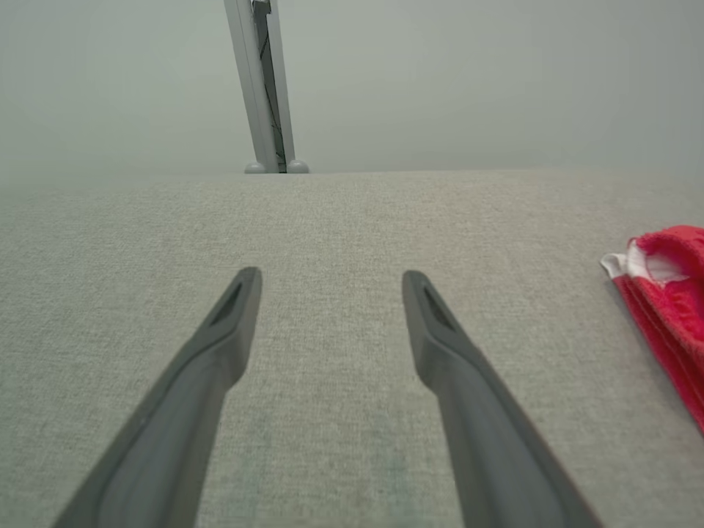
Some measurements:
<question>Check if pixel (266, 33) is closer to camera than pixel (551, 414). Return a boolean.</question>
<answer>false</answer>
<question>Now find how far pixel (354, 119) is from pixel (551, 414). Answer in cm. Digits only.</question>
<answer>53.4</answer>
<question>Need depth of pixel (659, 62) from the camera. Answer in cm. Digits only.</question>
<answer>51.7</answer>
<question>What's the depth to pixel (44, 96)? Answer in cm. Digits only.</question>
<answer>55.2</answer>
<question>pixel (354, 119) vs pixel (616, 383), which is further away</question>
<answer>pixel (354, 119)</answer>
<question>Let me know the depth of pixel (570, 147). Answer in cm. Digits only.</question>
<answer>59.8</answer>
